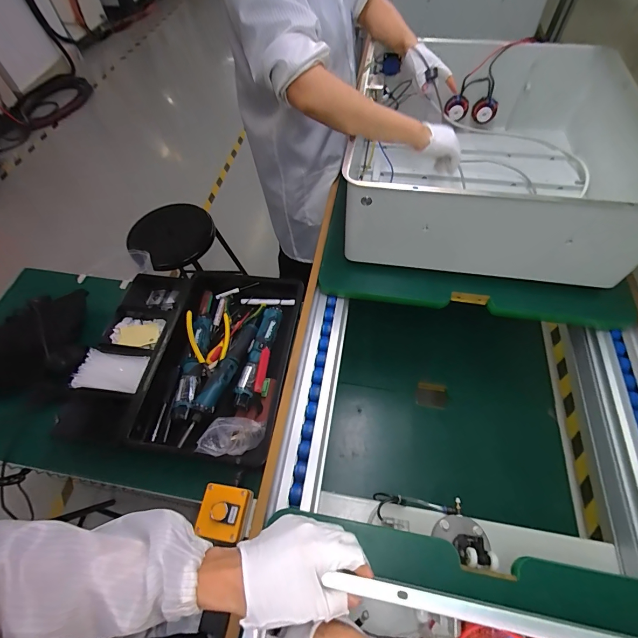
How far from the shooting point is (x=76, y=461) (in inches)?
27.67

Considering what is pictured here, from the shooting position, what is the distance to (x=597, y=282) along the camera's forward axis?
0.739m

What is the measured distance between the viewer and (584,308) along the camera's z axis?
2.490ft

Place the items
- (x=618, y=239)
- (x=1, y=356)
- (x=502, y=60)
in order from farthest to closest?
1. (x=502, y=60)
2. (x=1, y=356)
3. (x=618, y=239)

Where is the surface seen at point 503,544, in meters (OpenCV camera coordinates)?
(0.333, 0.406, 0.628)

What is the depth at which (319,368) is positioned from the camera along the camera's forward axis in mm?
735

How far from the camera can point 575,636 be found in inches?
12.06

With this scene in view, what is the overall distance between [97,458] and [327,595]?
58.6 cm

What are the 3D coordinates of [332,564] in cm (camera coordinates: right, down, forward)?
(1.2, 22.2, 31.6)

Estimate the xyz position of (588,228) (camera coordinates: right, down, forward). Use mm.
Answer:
(482, -162, 623)

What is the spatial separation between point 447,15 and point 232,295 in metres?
1.422

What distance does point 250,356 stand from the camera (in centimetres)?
79.6

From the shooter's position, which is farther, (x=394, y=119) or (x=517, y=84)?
(x=517, y=84)

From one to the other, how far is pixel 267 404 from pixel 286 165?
2.067 ft

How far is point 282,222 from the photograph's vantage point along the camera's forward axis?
1.135 meters

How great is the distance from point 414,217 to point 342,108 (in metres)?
0.237

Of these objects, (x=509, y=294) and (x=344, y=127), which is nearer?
(x=344, y=127)

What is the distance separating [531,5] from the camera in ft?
4.243

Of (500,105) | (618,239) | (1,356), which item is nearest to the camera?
(618,239)

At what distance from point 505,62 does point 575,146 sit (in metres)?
0.317

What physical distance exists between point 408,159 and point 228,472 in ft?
3.180

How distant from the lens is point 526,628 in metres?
0.309
